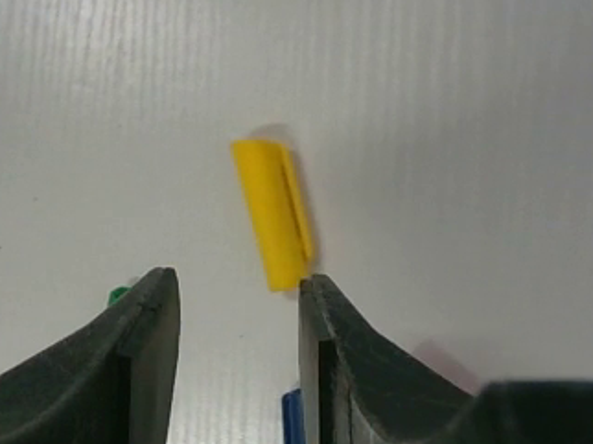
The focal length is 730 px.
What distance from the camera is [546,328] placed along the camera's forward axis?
18.4 centimetres

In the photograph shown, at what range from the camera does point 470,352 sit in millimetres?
188

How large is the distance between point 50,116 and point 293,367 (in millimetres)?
104

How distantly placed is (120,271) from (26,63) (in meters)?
0.071

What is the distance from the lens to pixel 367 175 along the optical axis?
0.194m

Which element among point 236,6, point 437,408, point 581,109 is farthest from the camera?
point 236,6

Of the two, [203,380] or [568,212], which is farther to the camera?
[203,380]

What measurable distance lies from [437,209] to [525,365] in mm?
45

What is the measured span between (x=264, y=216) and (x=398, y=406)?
0.385 ft

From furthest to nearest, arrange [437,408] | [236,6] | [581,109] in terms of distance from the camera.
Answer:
[236,6] → [581,109] → [437,408]

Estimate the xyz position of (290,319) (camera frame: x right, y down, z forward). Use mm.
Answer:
(-2, 27, 200)

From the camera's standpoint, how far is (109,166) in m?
0.212

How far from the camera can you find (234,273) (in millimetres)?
203

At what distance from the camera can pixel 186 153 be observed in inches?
8.10

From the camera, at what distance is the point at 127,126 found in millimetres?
210

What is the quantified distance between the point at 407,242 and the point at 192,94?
0.073m

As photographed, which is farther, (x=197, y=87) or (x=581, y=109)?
(x=197, y=87)

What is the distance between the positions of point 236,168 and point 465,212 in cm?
6.1

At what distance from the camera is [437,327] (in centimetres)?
19.0

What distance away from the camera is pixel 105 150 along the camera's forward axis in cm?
21.2

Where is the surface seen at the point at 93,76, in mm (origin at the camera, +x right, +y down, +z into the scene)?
(-61, -43, 212)

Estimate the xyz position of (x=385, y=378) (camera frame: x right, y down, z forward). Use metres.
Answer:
(0.011, 0.019, 0.089)
